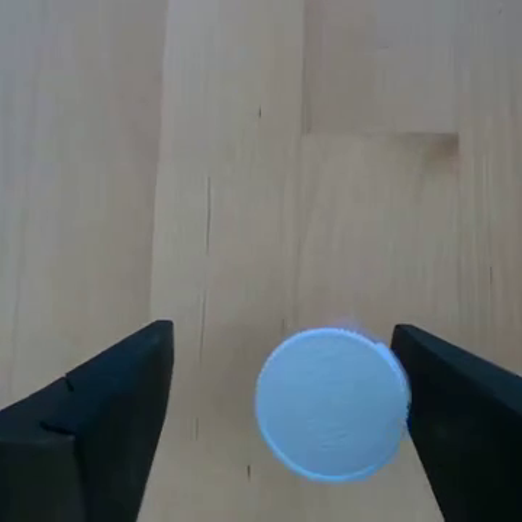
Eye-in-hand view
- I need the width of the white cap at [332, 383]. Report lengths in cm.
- It measures about 2.6 centimeters.
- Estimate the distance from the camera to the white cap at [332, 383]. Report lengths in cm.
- The depth is 8.2 centimeters.
